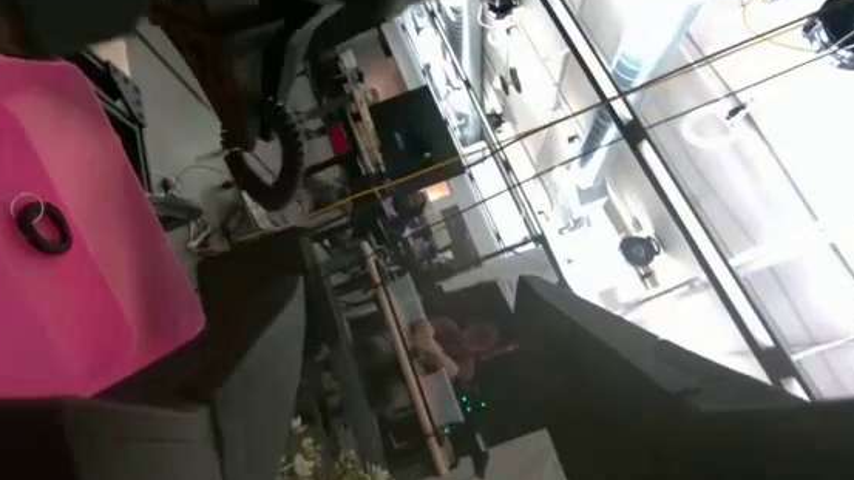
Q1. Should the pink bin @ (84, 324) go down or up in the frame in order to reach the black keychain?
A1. Up

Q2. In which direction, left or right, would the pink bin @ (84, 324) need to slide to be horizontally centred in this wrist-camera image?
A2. Right

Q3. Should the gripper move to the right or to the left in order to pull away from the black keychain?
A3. Right

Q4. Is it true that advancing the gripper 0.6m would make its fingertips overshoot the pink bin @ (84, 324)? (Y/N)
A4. Y

